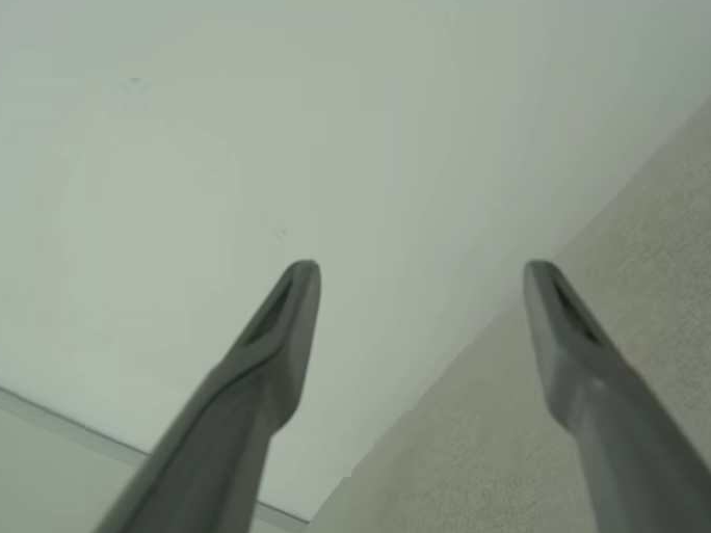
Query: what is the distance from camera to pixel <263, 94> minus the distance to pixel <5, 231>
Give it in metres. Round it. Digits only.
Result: -0.23
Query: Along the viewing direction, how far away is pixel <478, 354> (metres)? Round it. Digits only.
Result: 0.49
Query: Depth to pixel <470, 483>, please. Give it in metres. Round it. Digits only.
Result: 0.37
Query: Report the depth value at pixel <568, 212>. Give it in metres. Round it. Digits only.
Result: 0.62
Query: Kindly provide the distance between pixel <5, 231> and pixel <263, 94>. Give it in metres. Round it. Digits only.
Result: 0.52
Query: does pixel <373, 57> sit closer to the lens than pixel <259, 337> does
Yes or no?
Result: no
